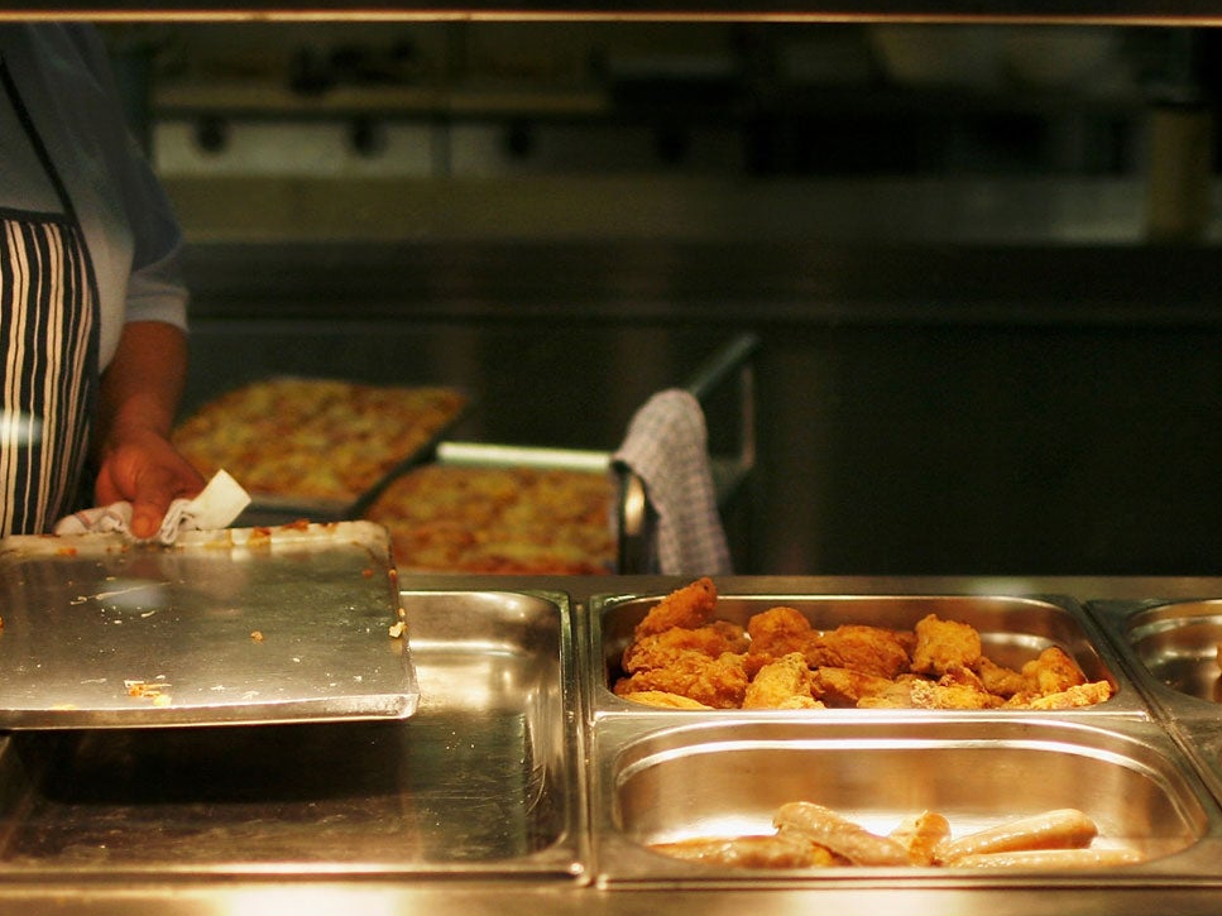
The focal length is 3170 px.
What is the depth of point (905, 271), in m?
2.90
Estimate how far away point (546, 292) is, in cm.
292.2
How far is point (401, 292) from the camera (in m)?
2.92
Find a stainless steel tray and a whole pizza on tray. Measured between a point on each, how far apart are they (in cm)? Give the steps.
Stainless steel tray: pixel (303, 777), depth ≈ 159.8 cm
Whole pizza on tray: pixel (314, 435), depth ≈ 265.1 cm
Offset in the image plane ≈ 31.1 cm
Depth offset = 265.1 - 159.8 = 105.3 cm
Total distance = √(offset in the image plane² + depth offset²) = √(31.1² + 105.3²) = 109.8 cm
